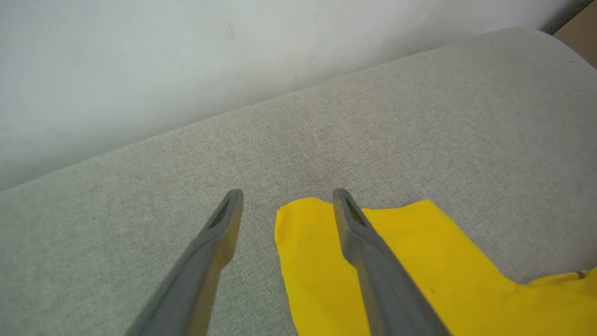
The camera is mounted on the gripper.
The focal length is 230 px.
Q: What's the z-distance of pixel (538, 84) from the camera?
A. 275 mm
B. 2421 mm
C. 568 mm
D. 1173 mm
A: A. 275 mm
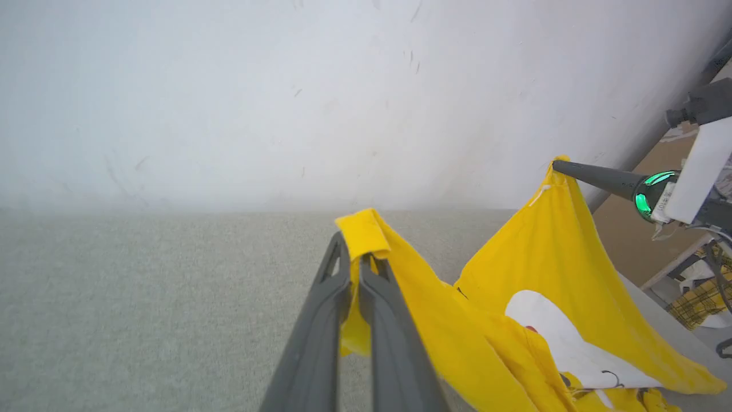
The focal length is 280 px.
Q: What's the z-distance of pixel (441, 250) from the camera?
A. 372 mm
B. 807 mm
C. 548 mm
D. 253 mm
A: A. 372 mm
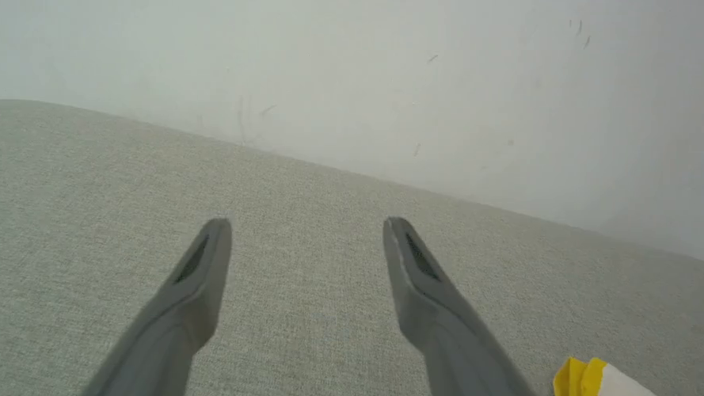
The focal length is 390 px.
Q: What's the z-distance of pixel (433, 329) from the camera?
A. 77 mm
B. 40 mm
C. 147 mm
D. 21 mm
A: A. 77 mm
